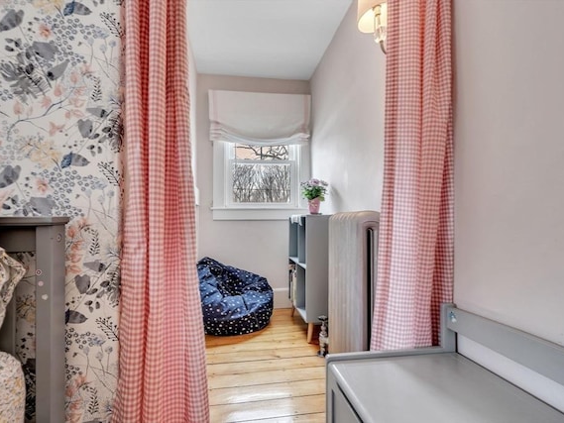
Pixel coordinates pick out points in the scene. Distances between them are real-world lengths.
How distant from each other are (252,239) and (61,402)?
7.12 ft

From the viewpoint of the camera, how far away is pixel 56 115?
0.83 metres

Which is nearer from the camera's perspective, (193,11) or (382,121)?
(382,121)

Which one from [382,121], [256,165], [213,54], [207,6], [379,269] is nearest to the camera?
[379,269]

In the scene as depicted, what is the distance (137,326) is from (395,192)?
0.87 m

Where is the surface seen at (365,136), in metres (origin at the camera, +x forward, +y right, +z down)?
(1.70, 0.49, -0.45)

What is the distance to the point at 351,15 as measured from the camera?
1.91 m

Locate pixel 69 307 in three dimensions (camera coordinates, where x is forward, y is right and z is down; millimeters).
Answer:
(837, -631, 286)

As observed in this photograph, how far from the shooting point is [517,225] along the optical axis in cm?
72

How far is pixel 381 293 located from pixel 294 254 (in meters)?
1.68

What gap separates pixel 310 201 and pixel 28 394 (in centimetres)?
193

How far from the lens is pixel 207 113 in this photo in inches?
112

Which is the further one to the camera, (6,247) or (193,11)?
(193,11)

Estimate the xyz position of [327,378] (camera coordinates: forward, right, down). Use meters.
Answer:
(0.81, 0.13, 0.47)

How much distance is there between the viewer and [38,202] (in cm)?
82

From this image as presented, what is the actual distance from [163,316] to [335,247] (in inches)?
38.4

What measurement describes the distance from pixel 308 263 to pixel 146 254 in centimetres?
142

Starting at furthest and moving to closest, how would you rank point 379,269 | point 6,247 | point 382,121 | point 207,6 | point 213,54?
point 213,54 → point 207,6 → point 382,121 → point 379,269 → point 6,247

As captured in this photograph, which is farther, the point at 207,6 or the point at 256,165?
the point at 256,165

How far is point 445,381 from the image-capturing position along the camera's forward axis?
73 cm

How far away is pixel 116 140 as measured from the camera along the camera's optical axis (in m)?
0.87

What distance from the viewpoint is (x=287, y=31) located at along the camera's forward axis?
2.17 m

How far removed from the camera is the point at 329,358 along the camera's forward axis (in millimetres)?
836
